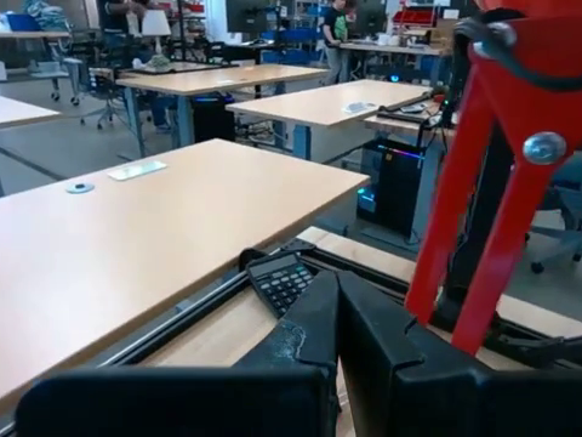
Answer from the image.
Question: Checking: how far is the spot at pixel (x=98, y=89) from my camera right now? [feet]
Answer: 12.1

Question: Work out how far the calculator near (x=280, y=282) is from the camera's viewpoint. [feet]
Answer: 2.6

Question: Please verify whether the lens is less than 10 ft from the spot at pixel (x=360, y=112).
Answer: yes

Question: Along the viewing direction, how far away is the spot at pixel (x=264, y=211)? [feet]
Answer: 3.6

Question: I want to know how far the spot at pixel (x=392, y=24) is from the camera. [feet]
Answer: 16.5

